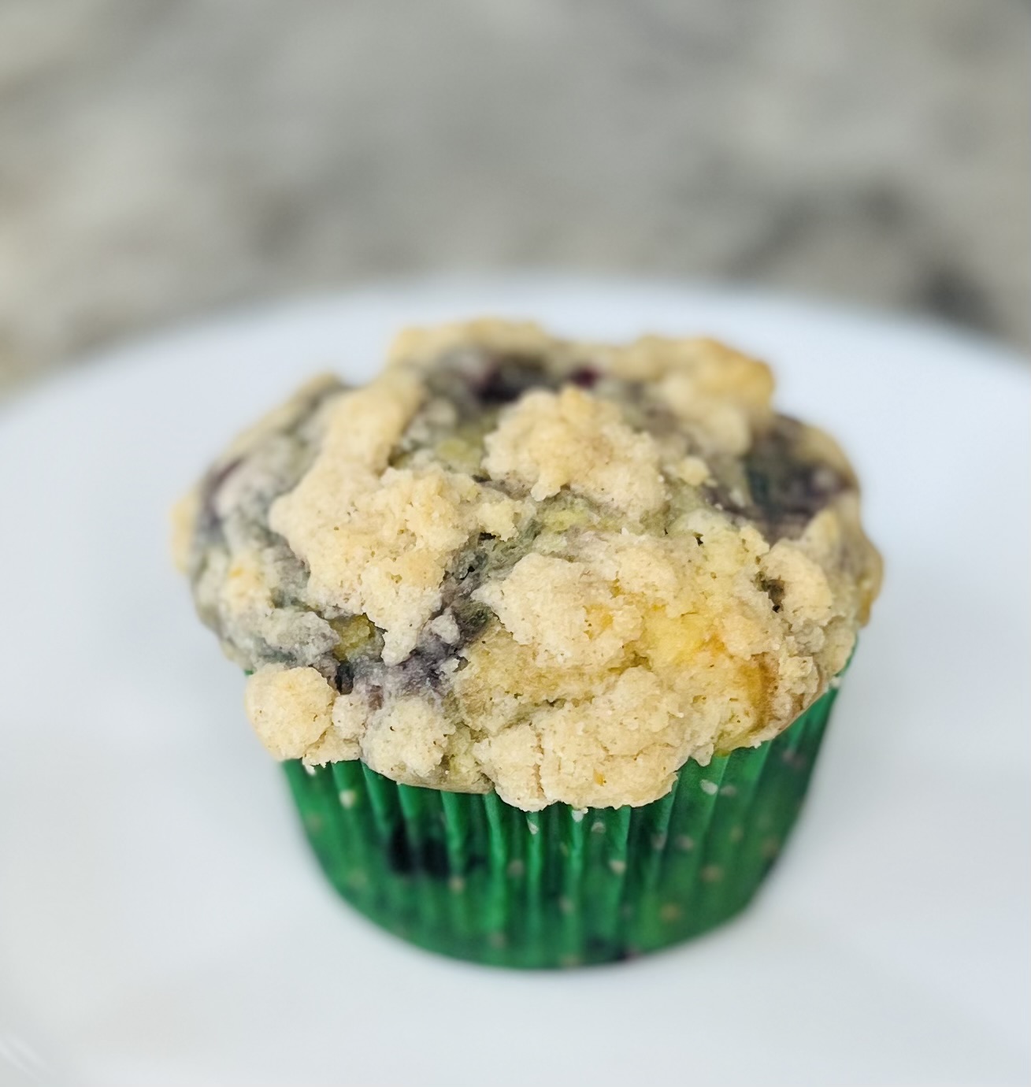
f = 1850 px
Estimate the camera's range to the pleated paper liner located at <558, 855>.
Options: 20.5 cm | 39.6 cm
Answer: 20.5 cm
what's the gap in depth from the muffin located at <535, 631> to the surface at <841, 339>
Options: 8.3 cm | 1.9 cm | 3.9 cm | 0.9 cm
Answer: 8.3 cm
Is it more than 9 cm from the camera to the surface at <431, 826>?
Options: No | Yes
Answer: Yes
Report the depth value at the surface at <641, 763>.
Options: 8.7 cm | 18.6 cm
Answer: 18.6 cm
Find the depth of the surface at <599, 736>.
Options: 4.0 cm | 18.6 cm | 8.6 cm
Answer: 18.6 cm
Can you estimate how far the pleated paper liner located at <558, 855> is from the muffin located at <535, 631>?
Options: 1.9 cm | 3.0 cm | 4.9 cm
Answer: 3.0 cm
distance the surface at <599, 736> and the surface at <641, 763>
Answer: 0.5 cm
